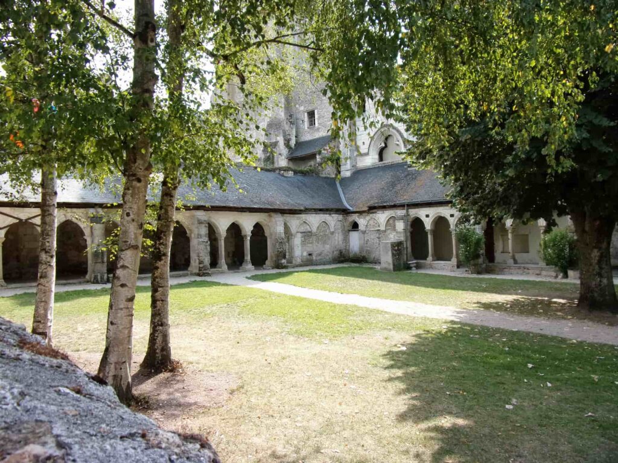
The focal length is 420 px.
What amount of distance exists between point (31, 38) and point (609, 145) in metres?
9.14

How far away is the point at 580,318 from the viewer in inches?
371

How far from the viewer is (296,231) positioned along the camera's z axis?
916 inches

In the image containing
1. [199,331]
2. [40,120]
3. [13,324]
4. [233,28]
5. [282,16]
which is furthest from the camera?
[199,331]

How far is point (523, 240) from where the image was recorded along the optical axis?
21.8 m

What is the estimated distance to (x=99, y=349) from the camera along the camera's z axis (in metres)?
7.29

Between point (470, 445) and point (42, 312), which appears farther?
point (42, 312)

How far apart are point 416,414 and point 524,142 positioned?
170 inches

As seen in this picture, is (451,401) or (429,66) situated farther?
(429,66)

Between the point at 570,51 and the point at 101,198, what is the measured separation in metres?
16.5

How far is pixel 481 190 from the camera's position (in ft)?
34.2

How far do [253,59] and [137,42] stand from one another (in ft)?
9.83

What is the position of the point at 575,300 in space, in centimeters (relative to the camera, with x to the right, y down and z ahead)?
(732, 190, 1141)

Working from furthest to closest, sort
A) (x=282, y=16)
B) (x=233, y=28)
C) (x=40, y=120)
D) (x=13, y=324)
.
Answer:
(x=282, y=16), (x=233, y=28), (x=40, y=120), (x=13, y=324)

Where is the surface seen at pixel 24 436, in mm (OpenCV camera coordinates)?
(-871, 627, 1271)

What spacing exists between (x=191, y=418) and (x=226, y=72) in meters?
4.66

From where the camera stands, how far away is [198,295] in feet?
43.9

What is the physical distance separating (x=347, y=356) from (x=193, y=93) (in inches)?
178

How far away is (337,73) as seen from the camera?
4328mm

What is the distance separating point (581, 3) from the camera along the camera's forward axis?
14.8 feet

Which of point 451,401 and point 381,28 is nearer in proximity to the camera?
point 381,28

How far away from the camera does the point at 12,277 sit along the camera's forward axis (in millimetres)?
19328

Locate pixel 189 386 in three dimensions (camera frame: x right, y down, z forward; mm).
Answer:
(-1587, 2061, 5531)
